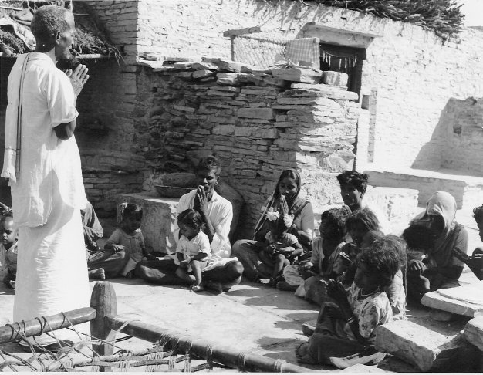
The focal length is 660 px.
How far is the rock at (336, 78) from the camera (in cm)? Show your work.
Endpoints: (322, 77), (348, 80)
Real size: about 28.5 cm
Size in pixels = sqrt((348 - 322)^2 + (80 - 77)^2) = 26 px
Distance = focal length * real size / size in pixels = 660 * 28.5 / 26 = 723.5 cm
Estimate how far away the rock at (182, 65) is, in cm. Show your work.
Endpoints: (173, 66), (191, 64)
Real size: about 23.5 cm
Size in pixels = sqrt((191 - 173)^2 + (66 - 64)^2) = 18 px
Distance = focal length * real size / size in pixels = 660 * 23.5 / 18 = 861.7 cm
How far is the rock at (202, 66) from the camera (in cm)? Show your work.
Endpoints: (191, 66), (217, 66)
Real size: about 32.6 cm
Size in pixels = 217 - 191 = 26 px
Distance = focal length * real size / size in pixels = 660 * 32.6 / 26 = 827.5 cm
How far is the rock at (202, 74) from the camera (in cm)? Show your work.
Endpoints: (192, 76), (213, 72)
Real size: about 26.6 cm
Size in pixels = sqrt((213 - 192)^2 + (76 - 72)^2) = 21 px
Distance = focal length * real size / size in pixels = 660 * 26.6 / 21 = 836.0 cm
